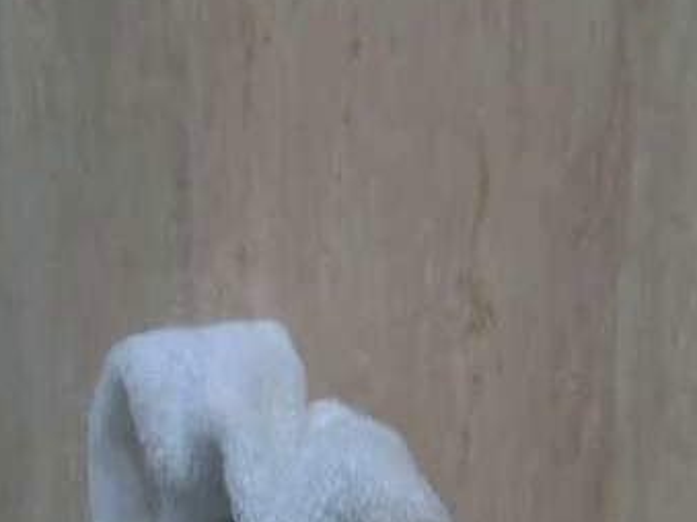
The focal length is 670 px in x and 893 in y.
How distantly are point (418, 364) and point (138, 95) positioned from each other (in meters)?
0.134

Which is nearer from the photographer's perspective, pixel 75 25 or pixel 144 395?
pixel 144 395

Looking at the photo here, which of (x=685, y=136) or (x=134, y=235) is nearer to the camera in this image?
(x=134, y=235)

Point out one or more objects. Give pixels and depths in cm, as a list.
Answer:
- towel [255,473]: 17.3 cm

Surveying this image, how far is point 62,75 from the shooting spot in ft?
0.751

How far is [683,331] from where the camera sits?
0.305 metres

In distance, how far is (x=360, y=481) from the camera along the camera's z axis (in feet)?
0.546

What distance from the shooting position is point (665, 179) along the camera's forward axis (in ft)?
0.965

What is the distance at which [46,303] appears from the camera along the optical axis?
9.26 inches

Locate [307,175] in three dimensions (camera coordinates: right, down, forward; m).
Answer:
(-0.017, -0.024, 0.255)

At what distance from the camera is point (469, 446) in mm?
285

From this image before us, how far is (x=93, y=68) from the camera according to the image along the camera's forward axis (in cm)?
23.2

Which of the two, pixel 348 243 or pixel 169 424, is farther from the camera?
pixel 348 243

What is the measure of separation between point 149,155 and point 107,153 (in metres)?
0.015

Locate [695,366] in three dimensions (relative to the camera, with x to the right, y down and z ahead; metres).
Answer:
(0.147, 0.035, 0.309)

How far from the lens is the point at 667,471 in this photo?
0.311 metres

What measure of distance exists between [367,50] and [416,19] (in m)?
0.020

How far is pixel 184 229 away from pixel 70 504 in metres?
0.093
